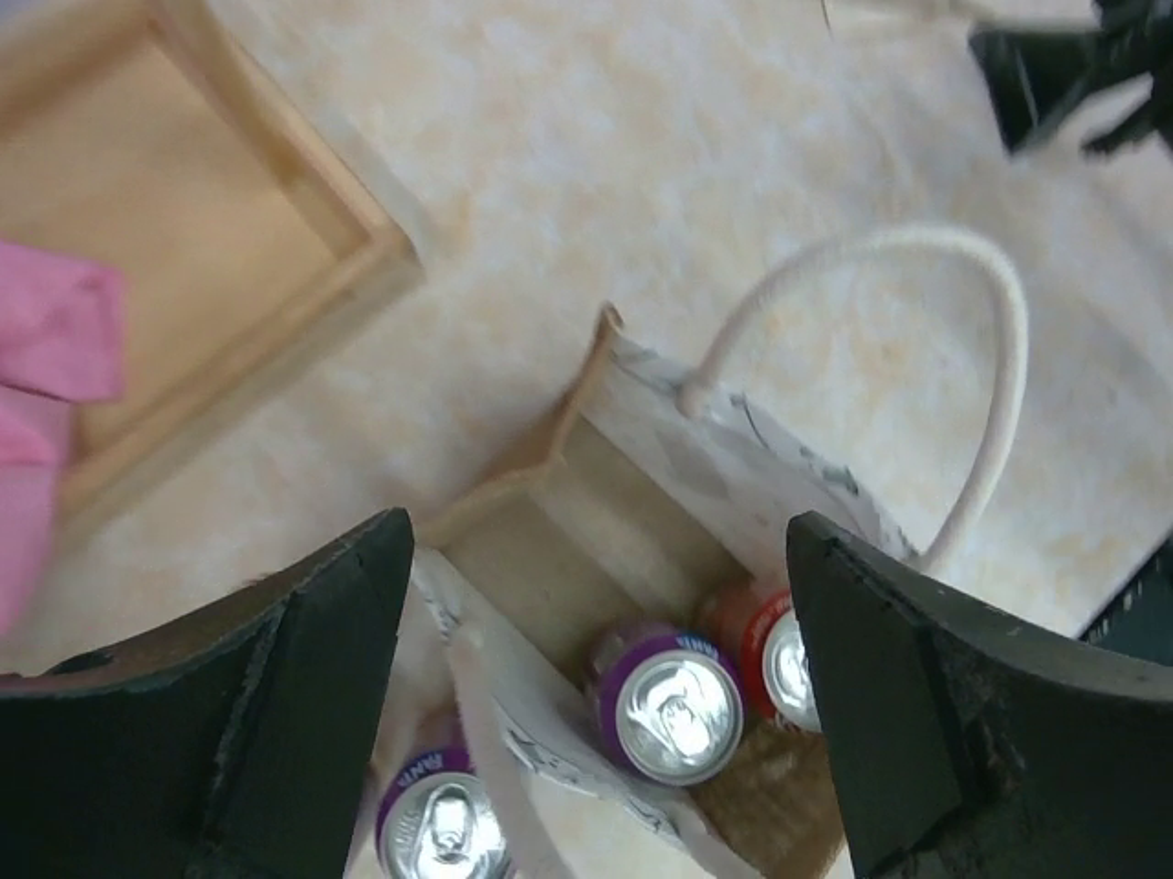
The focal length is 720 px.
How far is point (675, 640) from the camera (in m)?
0.314
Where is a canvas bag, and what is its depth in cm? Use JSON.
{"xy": [653, 493], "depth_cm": 42.7}
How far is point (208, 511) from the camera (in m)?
0.403
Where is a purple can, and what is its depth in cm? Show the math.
Pixel: (662, 687)
Opposite edges: (599, 723), (735, 679)
Size in the image = √((735 - 599)² + (723 - 679)²) = 143 px
Real size ≈ 6.1 cm
Distance = focal length × real size / size in the image = 720 × 6.1 / 143 = 30.7 cm
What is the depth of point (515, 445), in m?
0.426
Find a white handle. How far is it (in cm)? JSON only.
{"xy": [950, 238], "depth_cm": 22.2}
